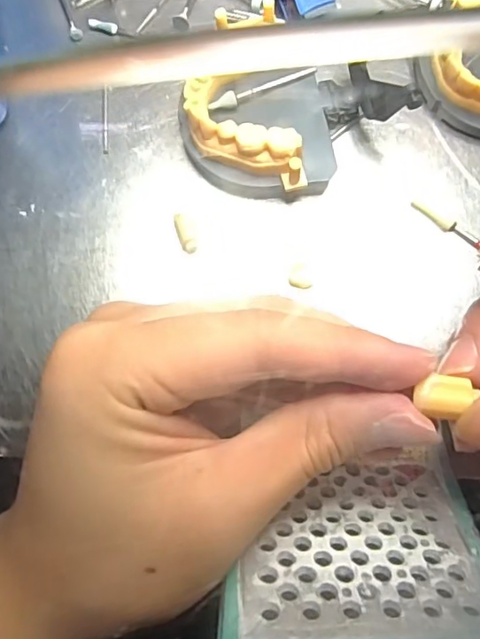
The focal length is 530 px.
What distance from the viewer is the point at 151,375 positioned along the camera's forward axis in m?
0.125

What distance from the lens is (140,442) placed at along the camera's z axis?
13.0cm

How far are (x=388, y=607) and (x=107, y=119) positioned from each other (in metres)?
0.204

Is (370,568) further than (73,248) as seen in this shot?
No

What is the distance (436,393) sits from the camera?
0.437 ft

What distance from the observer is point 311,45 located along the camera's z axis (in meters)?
0.227

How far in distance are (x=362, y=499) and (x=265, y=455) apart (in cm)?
5.2

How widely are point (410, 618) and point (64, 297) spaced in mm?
154

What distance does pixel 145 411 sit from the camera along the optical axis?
0.418ft

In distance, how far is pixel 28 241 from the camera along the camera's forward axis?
0.703 feet

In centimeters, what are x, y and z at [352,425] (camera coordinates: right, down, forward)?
(2.8, 2.6, 13.5)

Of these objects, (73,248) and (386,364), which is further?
(73,248)

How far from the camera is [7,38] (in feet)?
0.773

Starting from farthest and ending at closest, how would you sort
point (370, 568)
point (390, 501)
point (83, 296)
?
point (83, 296)
point (390, 501)
point (370, 568)

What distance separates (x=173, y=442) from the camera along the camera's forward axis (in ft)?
0.441

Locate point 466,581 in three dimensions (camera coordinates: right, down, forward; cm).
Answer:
(5.9, 6.7, 14.5)

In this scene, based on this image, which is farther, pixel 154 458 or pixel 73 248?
pixel 73 248

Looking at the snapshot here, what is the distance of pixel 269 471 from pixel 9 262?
0.138 meters

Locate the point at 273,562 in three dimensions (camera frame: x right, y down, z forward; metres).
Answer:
(0.009, 0.064, 0.152)

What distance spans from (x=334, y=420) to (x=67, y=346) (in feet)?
0.221

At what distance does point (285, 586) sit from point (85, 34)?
232 mm

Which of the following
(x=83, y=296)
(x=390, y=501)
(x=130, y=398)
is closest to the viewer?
(x=130, y=398)

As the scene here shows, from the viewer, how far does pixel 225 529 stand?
133 mm
